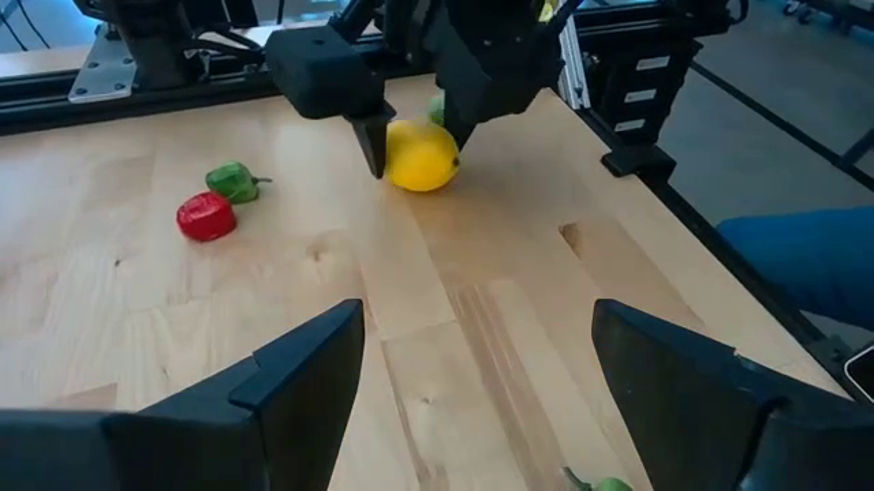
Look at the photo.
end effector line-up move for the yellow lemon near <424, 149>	left: 2.3 centimeters; up: 1.6 centimeters
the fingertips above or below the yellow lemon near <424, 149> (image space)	below
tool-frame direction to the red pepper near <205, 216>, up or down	down
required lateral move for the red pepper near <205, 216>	left
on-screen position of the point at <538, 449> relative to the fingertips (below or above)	below
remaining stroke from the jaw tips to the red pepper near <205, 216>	19.0 centimeters
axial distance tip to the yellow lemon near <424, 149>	22.1 centimeters
